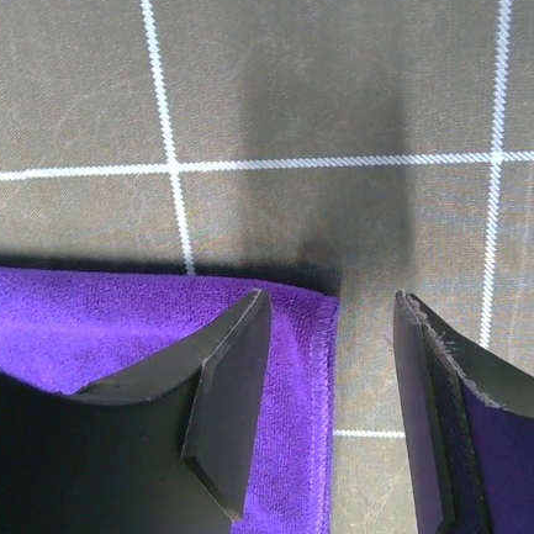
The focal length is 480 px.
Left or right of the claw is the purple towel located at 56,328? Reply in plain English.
To center on the purple towel located at 56,328, the arm must translate left.

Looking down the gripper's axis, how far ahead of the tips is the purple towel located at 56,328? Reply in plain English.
For the fingertips to be even with the purple towel located at 56,328, the arm must advance 7 mm.

